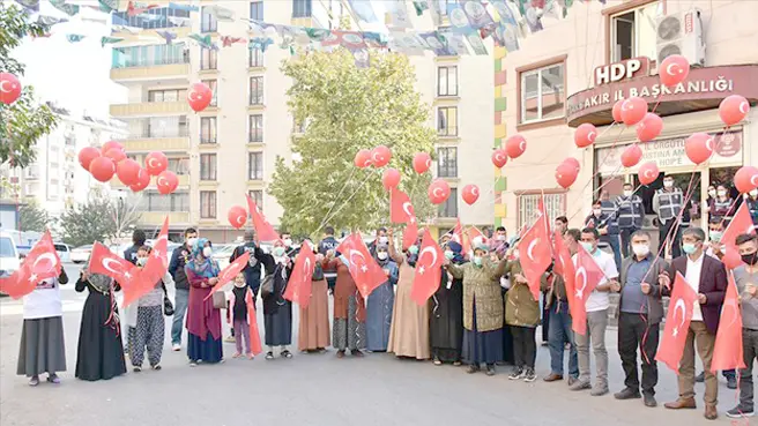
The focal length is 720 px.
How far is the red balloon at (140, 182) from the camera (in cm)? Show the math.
Endpoints: (147, 170), (133, 191)
True size ≈ 34.6 cm
Size in pixels = √((147 − 133)² + (191 − 170)²) = 25 px
Depth = focal length × true size ÷ size in pixels = 720 × 34.6 ÷ 25 = 996.5 cm
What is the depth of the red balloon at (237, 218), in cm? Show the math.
Endpoints: (238, 205), (238, 229)
True size ≈ 33.9 cm
Size in pixels = 229 − 205 = 24 px
Depth = focal length × true size ÷ size in pixels = 720 × 33.9 ÷ 24 = 1017.0 cm
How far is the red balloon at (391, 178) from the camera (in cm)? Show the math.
Endpoints: (390, 167), (390, 189)
True size ≈ 35.2 cm
Size in pixels = 189 − 167 = 22 px
Depth = focal length × true size ÷ size in pixels = 720 × 35.2 ÷ 22 = 1152.0 cm
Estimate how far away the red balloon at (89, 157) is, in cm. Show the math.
Endpoints: (97, 147), (81, 167)
True size ≈ 32.3 cm
Size in pixels = √((97 − 81)² + (167 − 147)²) = 26 px
Depth = focal length × true size ÷ size in pixels = 720 × 32.3 ÷ 26 = 894.5 cm
